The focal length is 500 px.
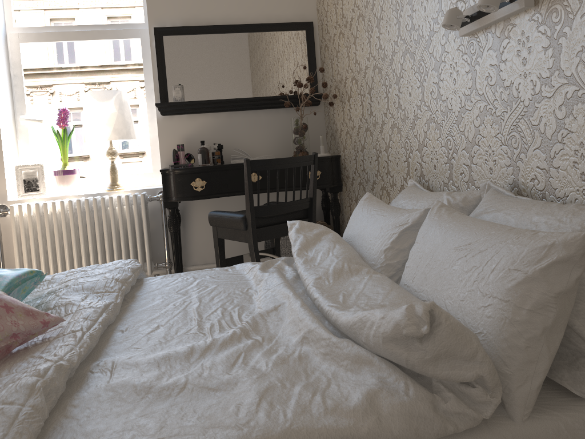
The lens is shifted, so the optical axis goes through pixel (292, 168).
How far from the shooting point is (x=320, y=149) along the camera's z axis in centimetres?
319

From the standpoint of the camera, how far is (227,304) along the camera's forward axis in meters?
1.39

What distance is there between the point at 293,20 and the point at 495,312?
9.39 feet

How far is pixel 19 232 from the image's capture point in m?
3.07

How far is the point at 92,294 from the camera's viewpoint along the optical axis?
140 cm

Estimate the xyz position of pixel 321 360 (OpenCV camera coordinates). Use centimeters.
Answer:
(6, 36, 95)

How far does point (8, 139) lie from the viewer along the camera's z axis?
3254 mm

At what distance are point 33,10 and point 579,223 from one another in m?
3.57

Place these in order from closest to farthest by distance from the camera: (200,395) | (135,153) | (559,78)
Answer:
(200,395) < (559,78) < (135,153)

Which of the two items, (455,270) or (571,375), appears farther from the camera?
(455,270)

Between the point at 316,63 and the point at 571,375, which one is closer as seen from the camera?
the point at 571,375

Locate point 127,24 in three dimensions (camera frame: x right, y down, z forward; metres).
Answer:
(-1.15, -1.00, 3.51)

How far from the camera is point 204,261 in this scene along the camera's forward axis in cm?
338

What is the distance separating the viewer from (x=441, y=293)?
3.44ft

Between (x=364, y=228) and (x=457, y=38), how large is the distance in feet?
2.23

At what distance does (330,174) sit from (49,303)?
199cm

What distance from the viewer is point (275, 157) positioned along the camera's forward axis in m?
3.44

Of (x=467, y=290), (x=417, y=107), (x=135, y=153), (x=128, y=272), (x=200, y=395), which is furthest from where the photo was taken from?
(x=135, y=153)

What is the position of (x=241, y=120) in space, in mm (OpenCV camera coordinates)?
(-340, -322, 3394)

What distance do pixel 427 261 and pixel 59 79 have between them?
3.07 metres

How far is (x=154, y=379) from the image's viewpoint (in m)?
0.93

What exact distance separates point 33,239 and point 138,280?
1675 mm

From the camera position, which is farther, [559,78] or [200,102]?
[200,102]
